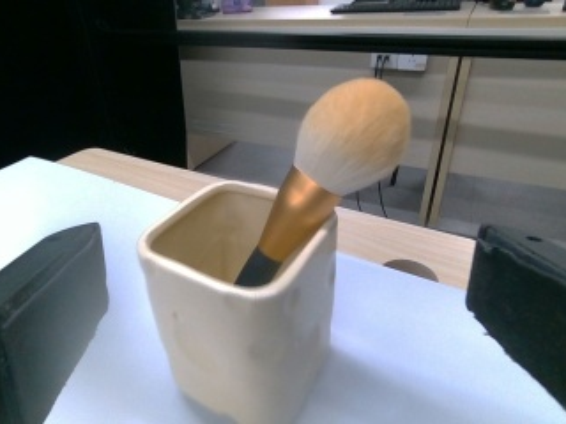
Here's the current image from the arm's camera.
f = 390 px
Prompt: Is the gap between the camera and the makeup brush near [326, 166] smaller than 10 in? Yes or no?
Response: yes

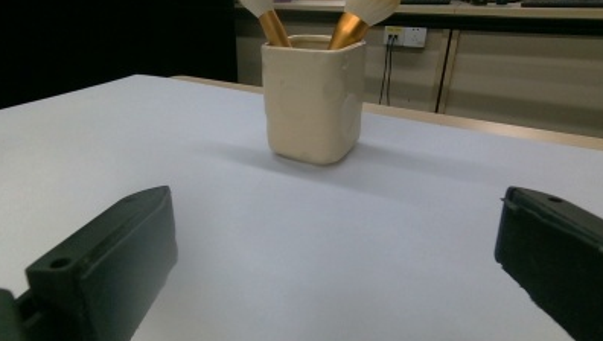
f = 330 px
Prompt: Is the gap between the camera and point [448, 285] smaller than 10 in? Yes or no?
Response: yes

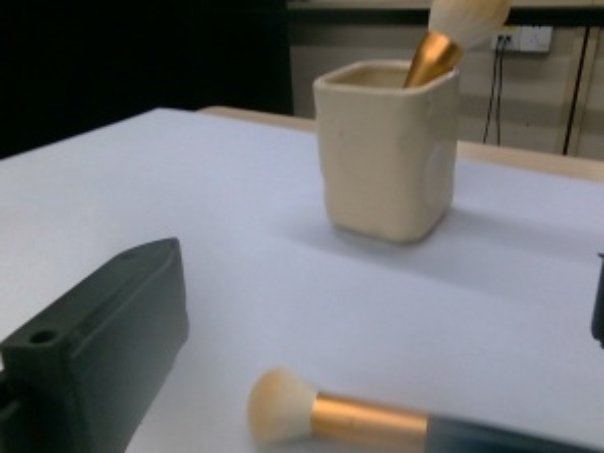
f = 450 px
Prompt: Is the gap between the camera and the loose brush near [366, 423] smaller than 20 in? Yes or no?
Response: yes

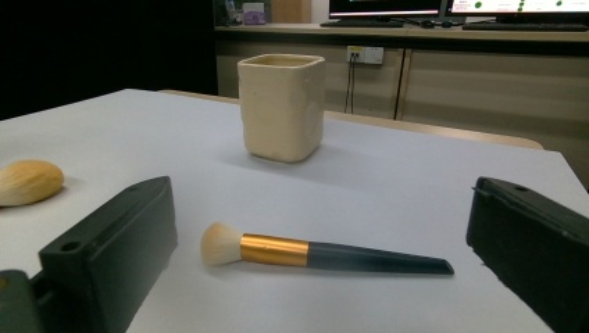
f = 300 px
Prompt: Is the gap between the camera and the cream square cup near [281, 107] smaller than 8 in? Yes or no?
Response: no

